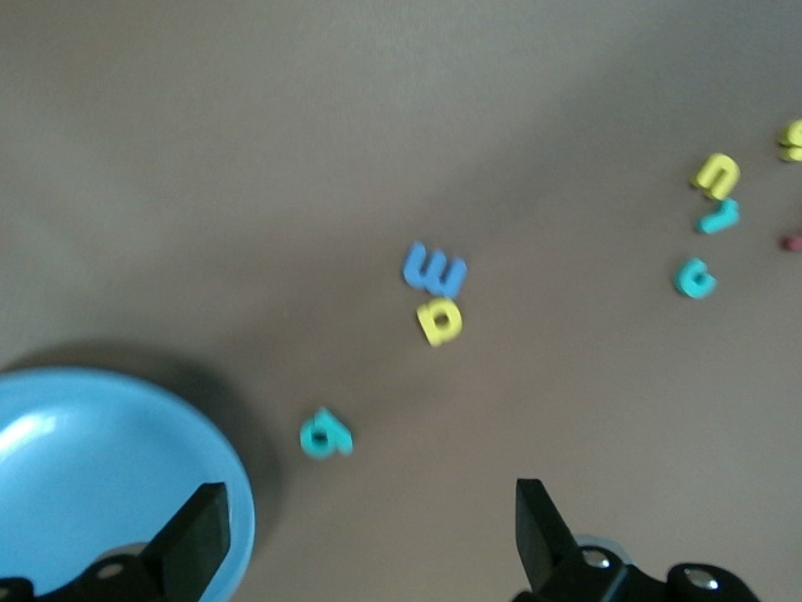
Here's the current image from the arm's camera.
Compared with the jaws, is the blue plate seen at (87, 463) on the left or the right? left
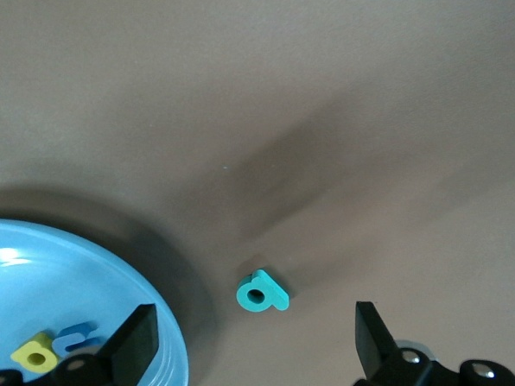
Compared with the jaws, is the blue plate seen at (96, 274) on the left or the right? left
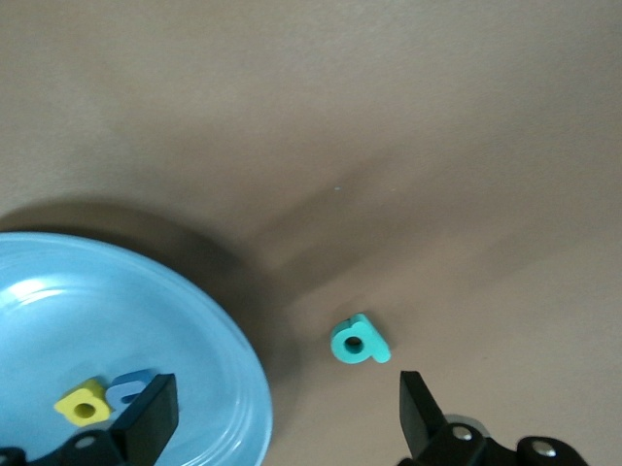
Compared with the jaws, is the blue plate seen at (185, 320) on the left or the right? left
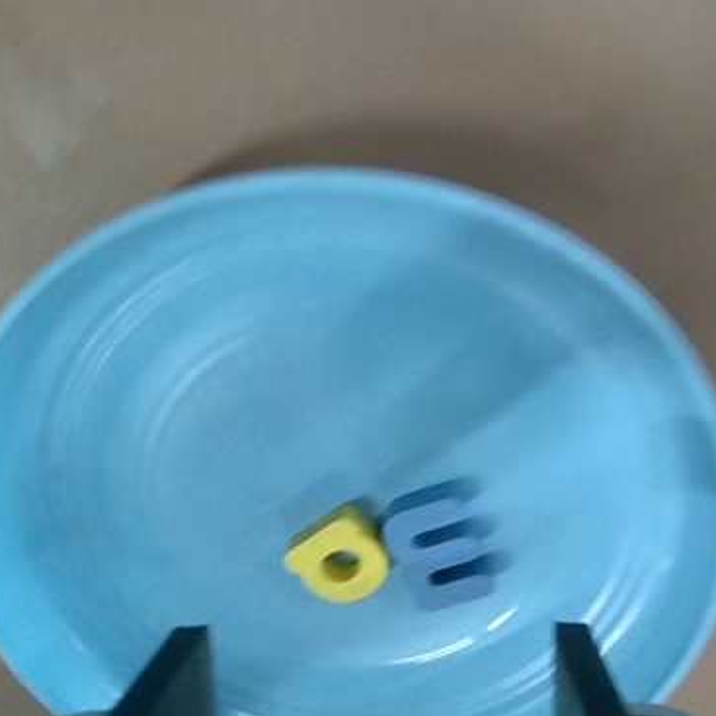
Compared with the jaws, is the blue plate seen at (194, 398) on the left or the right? left
